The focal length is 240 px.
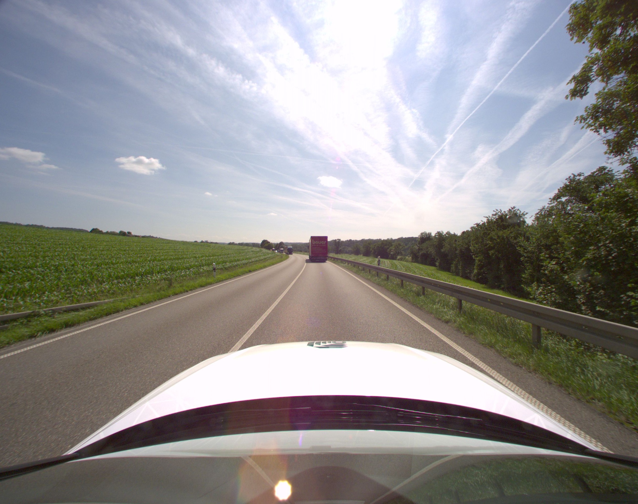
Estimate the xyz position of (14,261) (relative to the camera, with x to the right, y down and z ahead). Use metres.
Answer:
(-23.35, 0.85, 18.02)

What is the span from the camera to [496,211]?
30762 millimetres

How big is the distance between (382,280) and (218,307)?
727 centimetres

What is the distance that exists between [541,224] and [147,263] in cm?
3454

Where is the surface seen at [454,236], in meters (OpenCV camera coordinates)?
(29.28, -3.16, 53.25)

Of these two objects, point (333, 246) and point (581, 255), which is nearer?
point (581, 255)

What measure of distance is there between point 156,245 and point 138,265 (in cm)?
3587

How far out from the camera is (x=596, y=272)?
15.3 feet

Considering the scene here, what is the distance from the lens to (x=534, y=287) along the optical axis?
21.4 feet

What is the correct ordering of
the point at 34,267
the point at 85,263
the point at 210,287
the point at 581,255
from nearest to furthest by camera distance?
the point at 581,255
the point at 210,287
the point at 34,267
the point at 85,263

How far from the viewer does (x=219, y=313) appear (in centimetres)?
616

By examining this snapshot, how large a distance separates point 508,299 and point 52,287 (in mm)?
19722

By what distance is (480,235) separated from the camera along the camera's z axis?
3274 centimetres

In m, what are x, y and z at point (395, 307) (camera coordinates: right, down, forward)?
(1.97, 1.53, 6.48)

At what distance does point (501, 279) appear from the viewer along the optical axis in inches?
1137

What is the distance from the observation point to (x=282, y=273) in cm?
1748

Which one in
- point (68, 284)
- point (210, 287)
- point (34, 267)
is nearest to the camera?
point (210, 287)

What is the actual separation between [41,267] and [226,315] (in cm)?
1879

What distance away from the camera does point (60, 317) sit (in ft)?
17.3

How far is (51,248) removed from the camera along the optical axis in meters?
27.8

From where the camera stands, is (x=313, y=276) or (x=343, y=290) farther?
(x=313, y=276)

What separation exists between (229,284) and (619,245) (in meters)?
12.7

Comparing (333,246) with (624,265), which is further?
(333,246)
